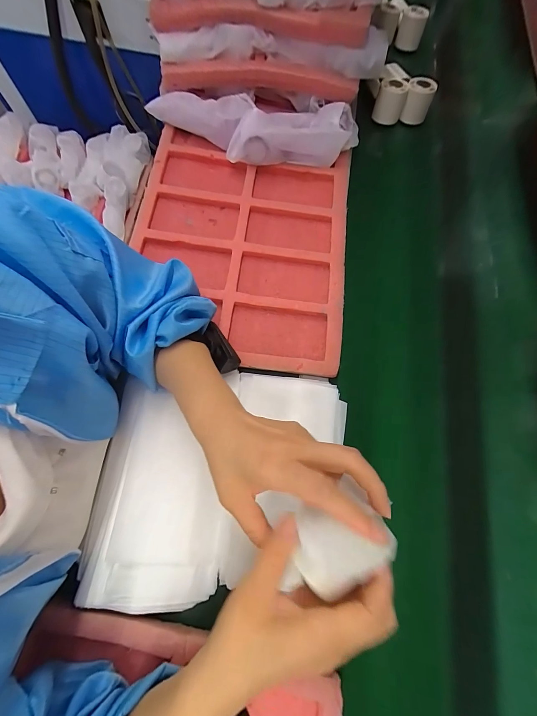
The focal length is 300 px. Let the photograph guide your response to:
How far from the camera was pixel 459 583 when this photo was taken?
39.7cm

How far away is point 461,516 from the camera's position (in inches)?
17.24

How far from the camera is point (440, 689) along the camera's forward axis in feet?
1.130

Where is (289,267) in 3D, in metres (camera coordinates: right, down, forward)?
(0.033, -0.143, 0.481)

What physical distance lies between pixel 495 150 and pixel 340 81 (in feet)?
2.176

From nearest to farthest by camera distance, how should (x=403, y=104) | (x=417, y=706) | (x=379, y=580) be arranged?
(x=379, y=580), (x=417, y=706), (x=403, y=104)

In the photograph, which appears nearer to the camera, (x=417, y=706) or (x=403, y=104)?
(x=417, y=706)

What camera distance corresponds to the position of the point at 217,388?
30.8cm

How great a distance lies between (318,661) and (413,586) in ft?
1.059

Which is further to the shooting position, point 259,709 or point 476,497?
point 476,497

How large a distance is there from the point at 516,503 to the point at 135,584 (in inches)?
19.47

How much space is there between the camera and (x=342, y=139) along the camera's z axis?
49.8 centimetres

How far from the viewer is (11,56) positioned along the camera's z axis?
0.775 m

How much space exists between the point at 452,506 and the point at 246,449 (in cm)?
39.3

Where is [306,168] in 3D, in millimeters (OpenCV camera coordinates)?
(67, -333, 534)

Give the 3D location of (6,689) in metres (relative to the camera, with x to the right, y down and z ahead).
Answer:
(-0.204, 0.258, 0.236)

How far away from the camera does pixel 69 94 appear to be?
2.680 ft

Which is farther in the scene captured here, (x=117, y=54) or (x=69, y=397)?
(x=117, y=54)

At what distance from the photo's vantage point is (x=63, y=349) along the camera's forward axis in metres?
0.221

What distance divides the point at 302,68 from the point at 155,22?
24.3cm

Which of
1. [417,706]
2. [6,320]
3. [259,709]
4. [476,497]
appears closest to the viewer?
[6,320]

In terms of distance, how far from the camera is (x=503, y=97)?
2.804ft

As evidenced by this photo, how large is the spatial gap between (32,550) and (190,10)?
71.3 centimetres
